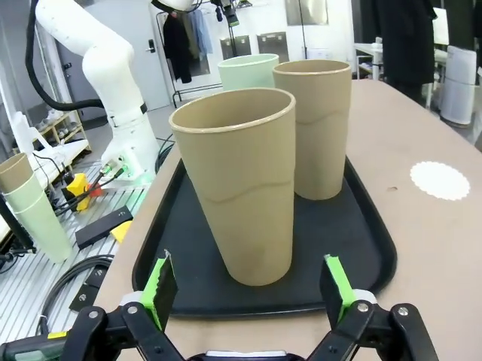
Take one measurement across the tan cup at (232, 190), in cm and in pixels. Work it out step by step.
Actual size ≈ 16.1 cm
Endpoints: (232, 91), (232, 276)
Apparent size = 276 - 91 = 185 px
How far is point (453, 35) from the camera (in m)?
2.090
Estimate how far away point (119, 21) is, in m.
3.257
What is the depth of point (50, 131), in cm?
254.8
